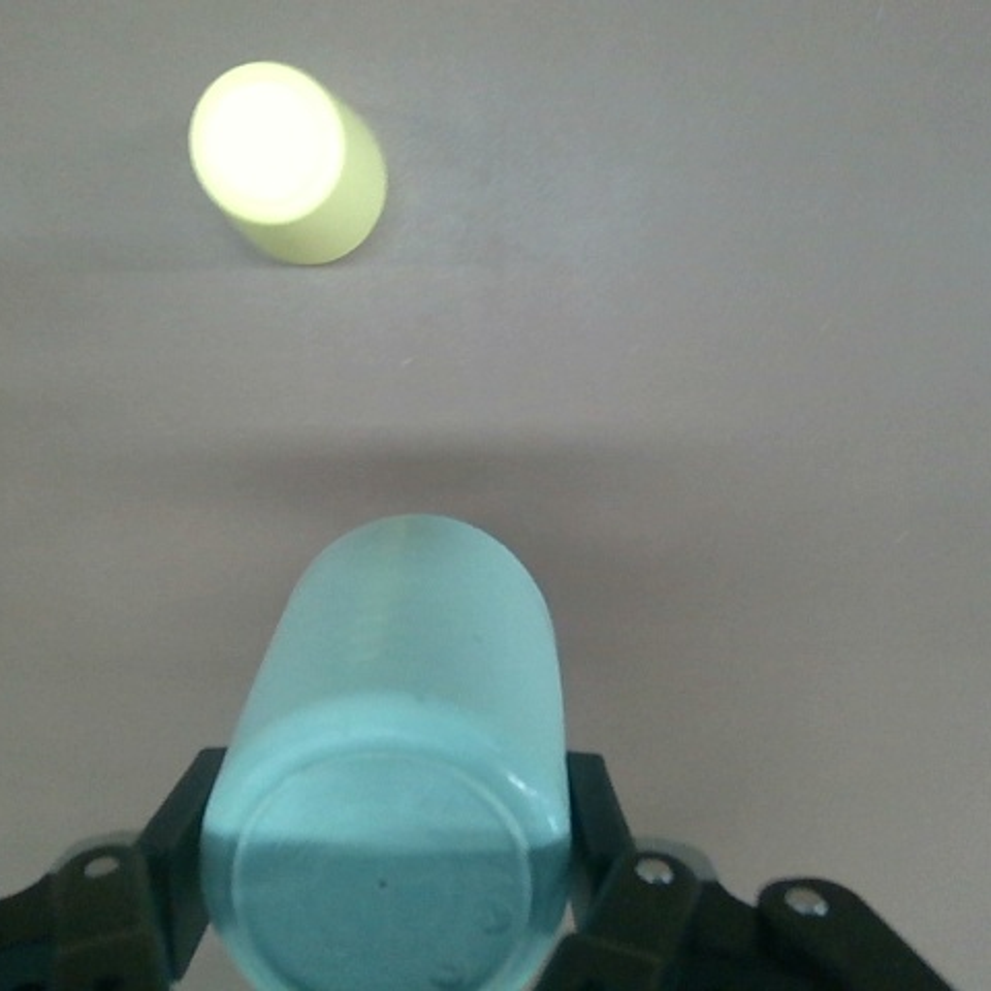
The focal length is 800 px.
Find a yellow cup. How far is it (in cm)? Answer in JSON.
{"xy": [285, 164], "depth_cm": 29.1}
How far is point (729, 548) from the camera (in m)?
0.41
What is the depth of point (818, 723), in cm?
43.6
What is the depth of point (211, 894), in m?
0.12
